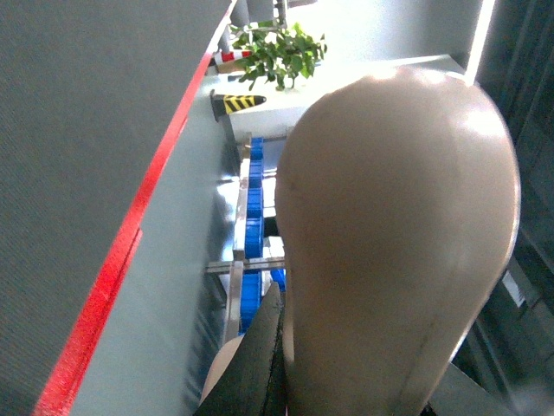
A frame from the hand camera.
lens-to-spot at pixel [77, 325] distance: 26.5 cm
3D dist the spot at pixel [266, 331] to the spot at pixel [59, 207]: 24.6 cm
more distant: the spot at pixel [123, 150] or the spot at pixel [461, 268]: the spot at pixel [123, 150]
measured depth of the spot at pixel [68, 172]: 27.5 cm
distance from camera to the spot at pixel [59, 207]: 26.0 cm
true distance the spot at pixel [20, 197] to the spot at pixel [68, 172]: 5.4 cm
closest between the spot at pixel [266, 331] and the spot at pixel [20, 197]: the spot at pixel [266, 331]
